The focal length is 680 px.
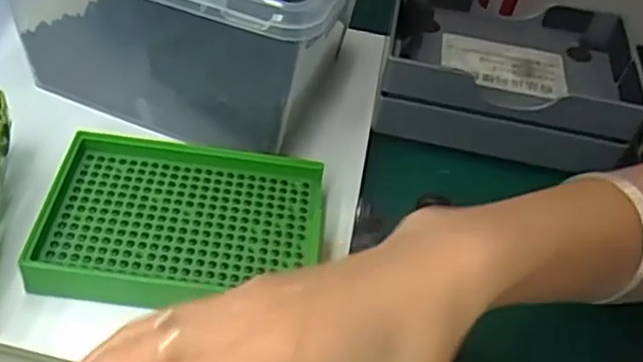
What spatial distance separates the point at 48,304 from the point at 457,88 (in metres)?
0.252

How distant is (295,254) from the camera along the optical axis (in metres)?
0.344

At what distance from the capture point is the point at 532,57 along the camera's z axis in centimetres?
44.6

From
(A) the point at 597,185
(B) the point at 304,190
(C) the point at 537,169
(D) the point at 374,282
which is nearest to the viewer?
(D) the point at 374,282

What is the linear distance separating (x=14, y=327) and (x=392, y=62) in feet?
0.794

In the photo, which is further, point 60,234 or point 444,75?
point 444,75

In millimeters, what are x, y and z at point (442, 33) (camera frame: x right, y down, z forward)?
(81, -100, 458)

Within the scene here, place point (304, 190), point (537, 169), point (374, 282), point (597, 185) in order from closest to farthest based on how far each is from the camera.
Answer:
point (374, 282) < point (597, 185) < point (304, 190) < point (537, 169)

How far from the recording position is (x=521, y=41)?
45.5cm

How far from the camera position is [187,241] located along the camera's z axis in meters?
0.338

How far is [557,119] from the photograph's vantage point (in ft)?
1.322

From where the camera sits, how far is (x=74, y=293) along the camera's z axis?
1.046 feet

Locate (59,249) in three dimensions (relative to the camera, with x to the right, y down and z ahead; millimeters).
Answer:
(-127, 33, 326)

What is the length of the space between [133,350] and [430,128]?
0.261m

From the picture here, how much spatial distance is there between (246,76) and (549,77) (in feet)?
0.638

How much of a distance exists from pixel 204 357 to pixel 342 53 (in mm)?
317

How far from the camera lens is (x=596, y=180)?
31.8 centimetres

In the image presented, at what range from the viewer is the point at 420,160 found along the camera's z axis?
0.432 m

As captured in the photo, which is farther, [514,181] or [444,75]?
[514,181]

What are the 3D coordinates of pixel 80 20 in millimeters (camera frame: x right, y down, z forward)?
(-153, -102, 418)

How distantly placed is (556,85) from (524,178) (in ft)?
0.201

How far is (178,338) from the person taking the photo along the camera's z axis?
0.213 metres
